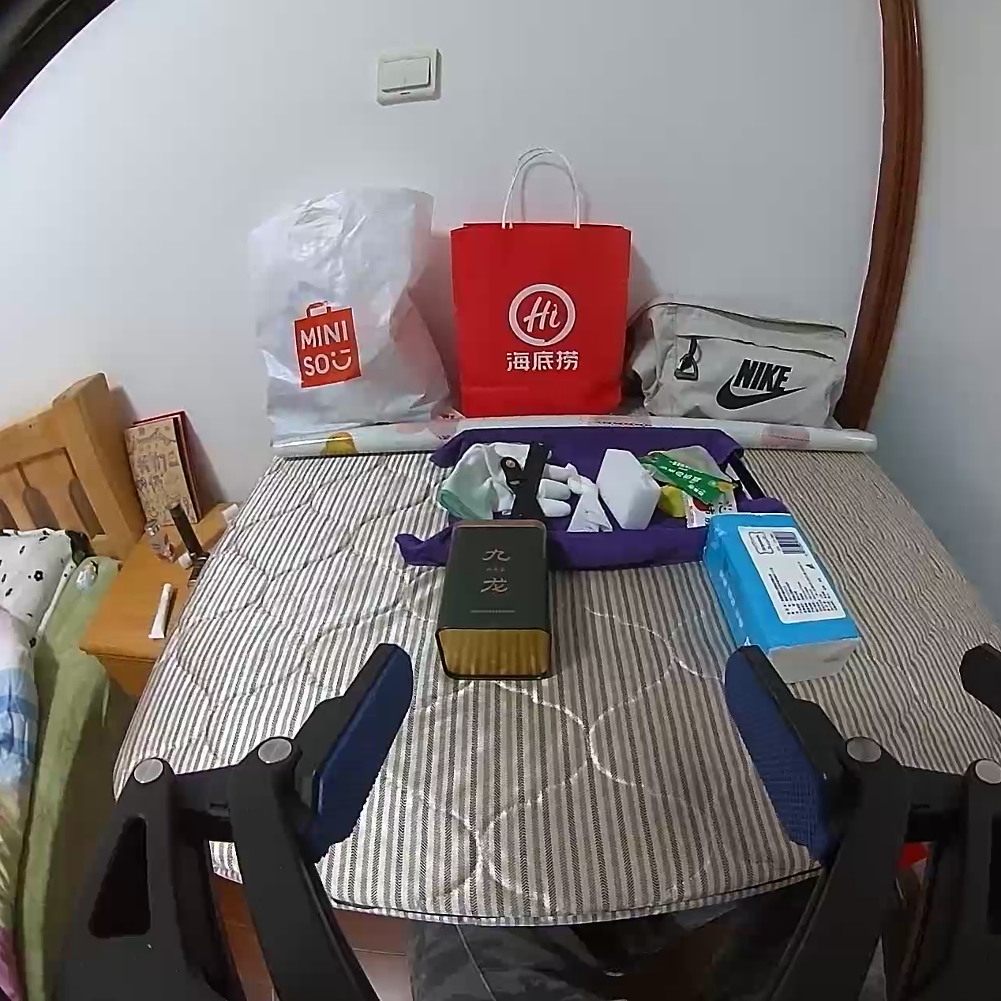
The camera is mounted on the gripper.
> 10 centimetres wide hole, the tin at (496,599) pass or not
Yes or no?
yes
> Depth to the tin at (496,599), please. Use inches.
13.3 inches
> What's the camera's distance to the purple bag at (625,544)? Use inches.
17.3 inches
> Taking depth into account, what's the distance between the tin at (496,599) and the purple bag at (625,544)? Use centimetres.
14.9 centimetres
